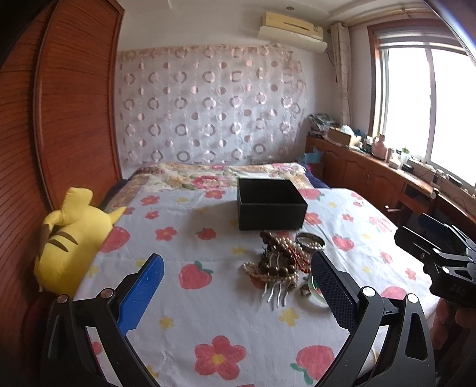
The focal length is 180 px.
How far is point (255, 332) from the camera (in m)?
0.17
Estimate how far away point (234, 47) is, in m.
1.56
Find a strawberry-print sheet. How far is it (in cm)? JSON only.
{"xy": [207, 329], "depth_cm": 17.3}
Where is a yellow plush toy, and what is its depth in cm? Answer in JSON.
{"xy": [85, 222], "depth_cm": 46.5}
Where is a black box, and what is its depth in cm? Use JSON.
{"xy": [270, 198], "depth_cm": 44.0}
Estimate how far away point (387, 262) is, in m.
0.25
